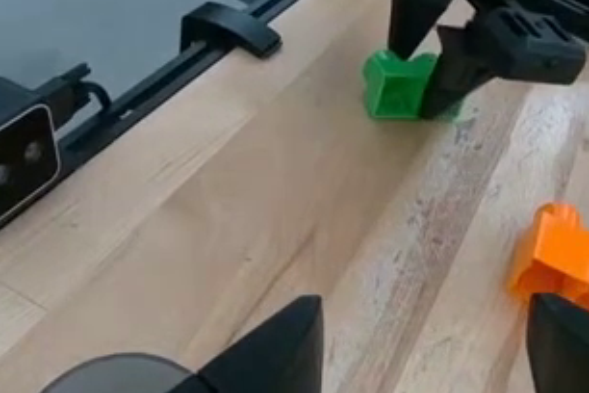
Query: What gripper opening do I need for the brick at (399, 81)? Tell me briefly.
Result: Something like 3.6 cm.
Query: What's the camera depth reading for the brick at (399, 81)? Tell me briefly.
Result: Approximately 39.0 cm.
